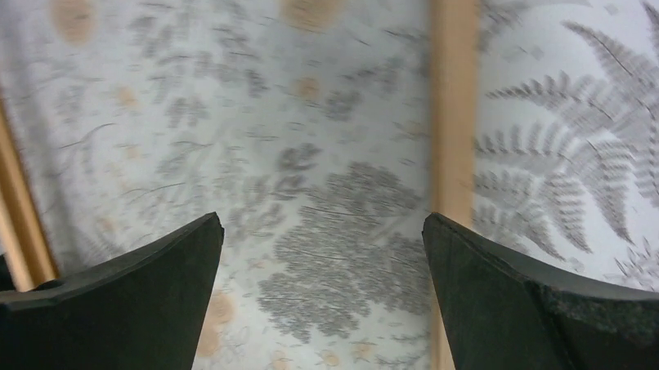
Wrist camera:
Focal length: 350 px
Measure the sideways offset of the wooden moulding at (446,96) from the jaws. Should be 2.5 in right.
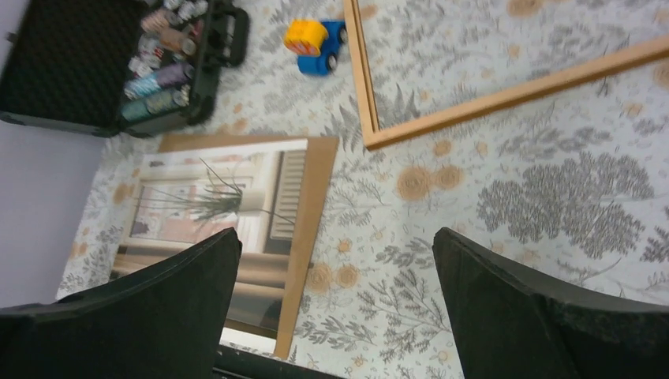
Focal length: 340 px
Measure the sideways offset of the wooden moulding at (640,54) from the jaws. Should be 11.9 in right.
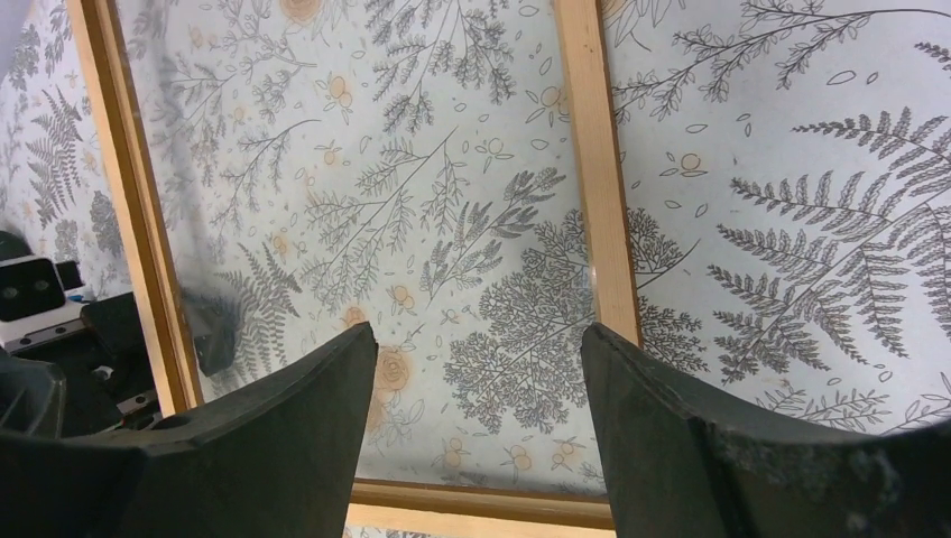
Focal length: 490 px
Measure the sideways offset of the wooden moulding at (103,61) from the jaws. Should be 10.2 in left.
